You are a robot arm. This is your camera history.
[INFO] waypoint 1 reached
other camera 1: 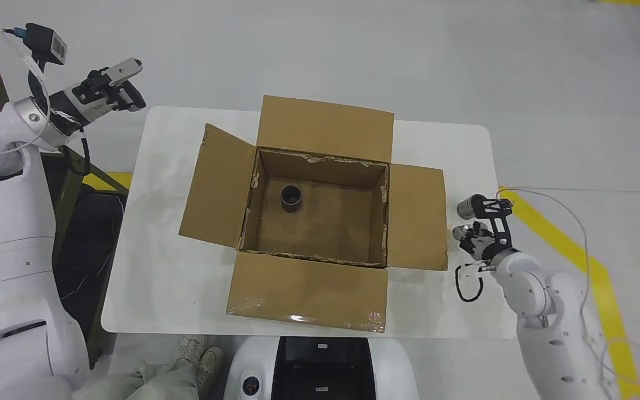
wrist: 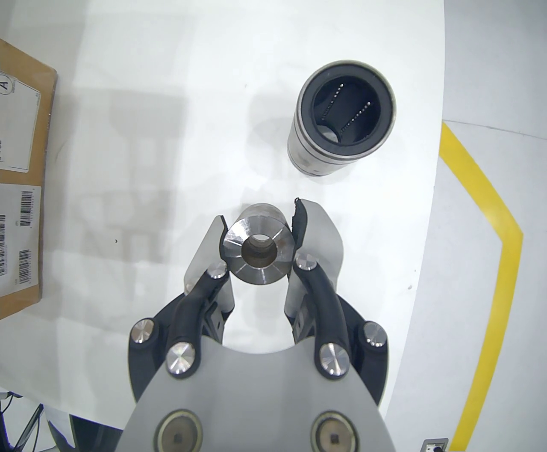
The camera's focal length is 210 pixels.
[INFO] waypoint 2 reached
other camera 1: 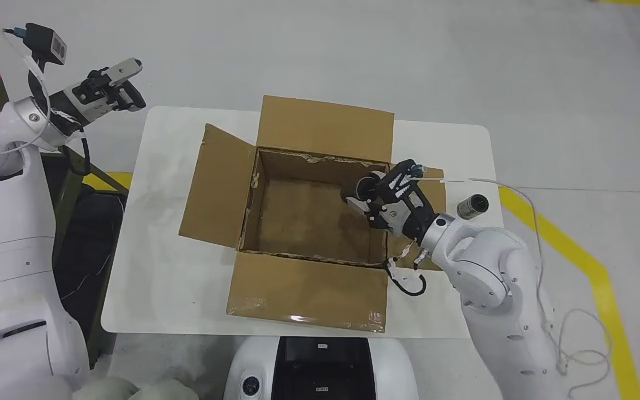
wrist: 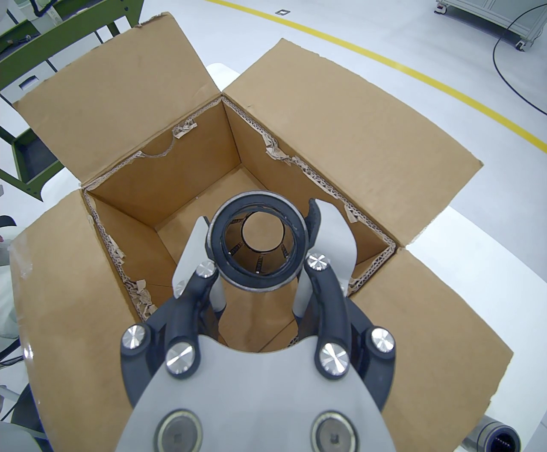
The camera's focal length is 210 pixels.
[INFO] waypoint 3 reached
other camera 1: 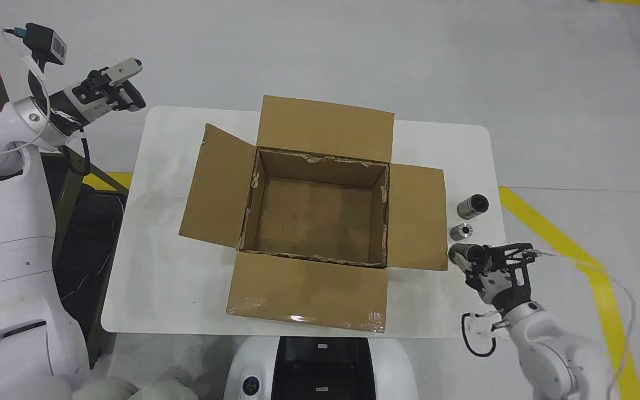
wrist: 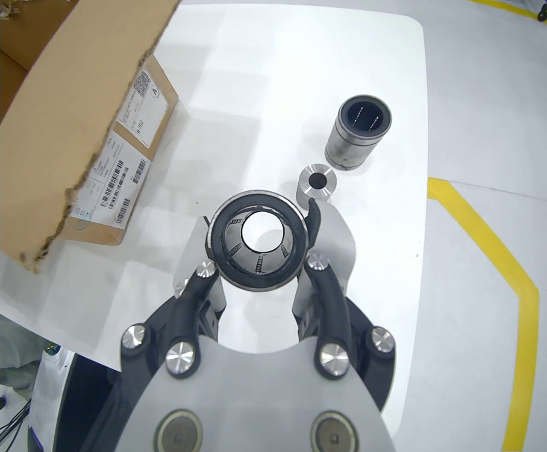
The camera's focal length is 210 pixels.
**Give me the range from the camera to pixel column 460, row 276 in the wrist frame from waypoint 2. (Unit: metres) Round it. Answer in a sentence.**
It's roughly 0.31 meters from the lens.

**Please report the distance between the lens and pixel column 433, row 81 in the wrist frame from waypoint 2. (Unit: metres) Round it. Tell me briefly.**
About 1.36 meters.

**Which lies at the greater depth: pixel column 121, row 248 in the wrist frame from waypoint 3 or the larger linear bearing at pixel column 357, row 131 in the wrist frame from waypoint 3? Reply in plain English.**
Pixel column 121, row 248 in the wrist frame from waypoint 3, I'd say.

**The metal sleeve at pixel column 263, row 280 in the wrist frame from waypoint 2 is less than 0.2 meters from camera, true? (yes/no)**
yes

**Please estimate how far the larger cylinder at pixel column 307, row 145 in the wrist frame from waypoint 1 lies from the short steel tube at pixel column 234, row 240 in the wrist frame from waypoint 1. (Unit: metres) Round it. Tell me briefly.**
approx 0.06 meters

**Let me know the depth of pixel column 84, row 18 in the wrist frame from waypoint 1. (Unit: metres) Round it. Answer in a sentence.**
The depth is 0.17 meters.

